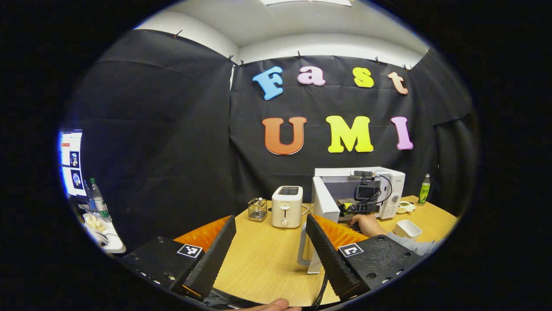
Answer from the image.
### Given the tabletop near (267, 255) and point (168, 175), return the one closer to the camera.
the tabletop near (267, 255)

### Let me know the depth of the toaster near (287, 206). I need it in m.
~0.490 metres

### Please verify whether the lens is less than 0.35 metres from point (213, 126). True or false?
false

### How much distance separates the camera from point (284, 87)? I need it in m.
~0.938 metres

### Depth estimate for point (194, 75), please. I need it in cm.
~67.6 centimetres

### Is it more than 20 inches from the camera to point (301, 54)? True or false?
true

